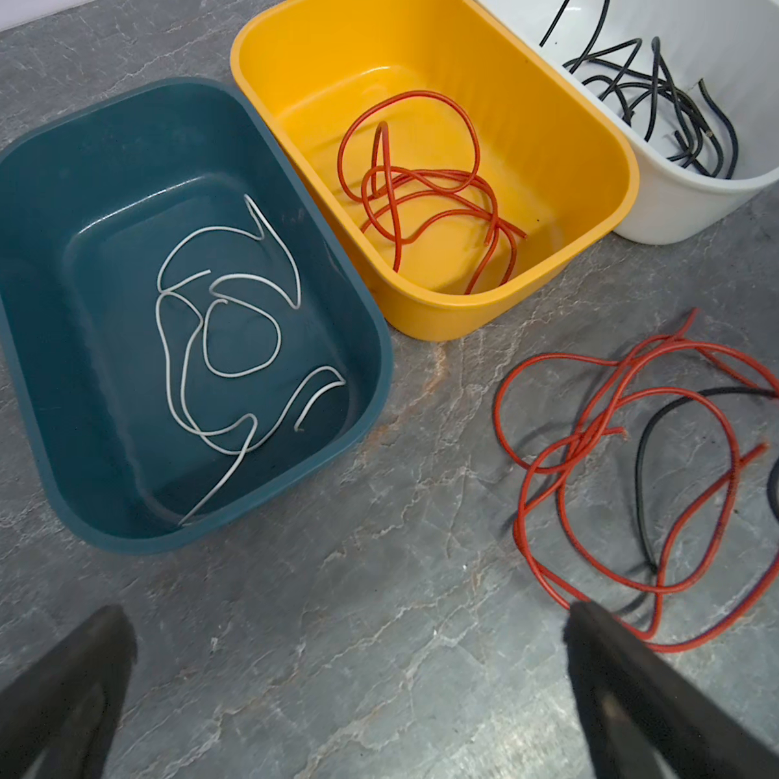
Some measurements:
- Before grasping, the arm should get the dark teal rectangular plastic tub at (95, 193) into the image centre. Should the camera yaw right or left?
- left
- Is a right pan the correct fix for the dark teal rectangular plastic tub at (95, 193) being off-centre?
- no
